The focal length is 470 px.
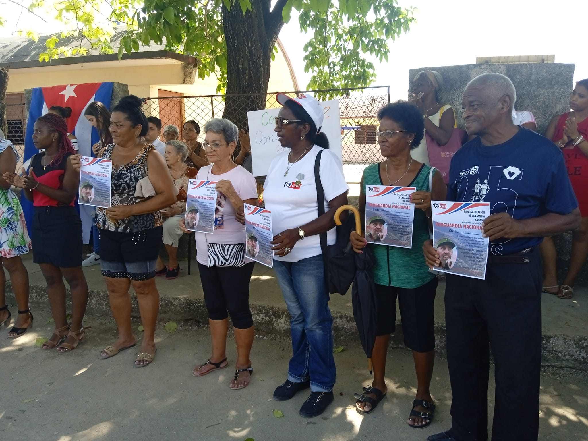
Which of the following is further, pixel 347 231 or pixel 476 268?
pixel 347 231

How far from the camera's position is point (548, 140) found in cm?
229

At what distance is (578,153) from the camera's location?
434 cm

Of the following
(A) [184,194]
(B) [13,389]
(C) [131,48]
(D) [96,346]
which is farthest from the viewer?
(C) [131,48]

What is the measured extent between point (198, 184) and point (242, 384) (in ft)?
5.04

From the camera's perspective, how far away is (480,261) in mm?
2307

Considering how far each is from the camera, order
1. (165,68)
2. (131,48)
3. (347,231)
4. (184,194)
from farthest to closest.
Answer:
1. (165,68)
2. (131,48)
3. (184,194)
4. (347,231)

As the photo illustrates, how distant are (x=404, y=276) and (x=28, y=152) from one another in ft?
19.8

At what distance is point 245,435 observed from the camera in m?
2.99

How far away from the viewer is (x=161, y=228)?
397 centimetres

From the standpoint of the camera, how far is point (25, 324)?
4742mm

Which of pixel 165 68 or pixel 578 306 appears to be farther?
pixel 165 68

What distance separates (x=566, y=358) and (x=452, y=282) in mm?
1733

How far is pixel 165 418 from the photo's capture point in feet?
10.5

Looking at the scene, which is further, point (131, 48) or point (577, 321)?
point (131, 48)

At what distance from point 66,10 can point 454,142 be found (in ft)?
31.6

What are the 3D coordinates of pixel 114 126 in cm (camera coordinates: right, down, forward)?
(-139, -73, 365)

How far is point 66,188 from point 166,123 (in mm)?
5674

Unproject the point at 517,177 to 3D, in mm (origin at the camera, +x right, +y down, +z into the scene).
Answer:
(1075, -205, 2264)

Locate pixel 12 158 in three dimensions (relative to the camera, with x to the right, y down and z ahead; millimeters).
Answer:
(-2690, -589, 4500)

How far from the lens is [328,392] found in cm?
323

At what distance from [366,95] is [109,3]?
7.11 m

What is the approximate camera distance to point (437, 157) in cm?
423
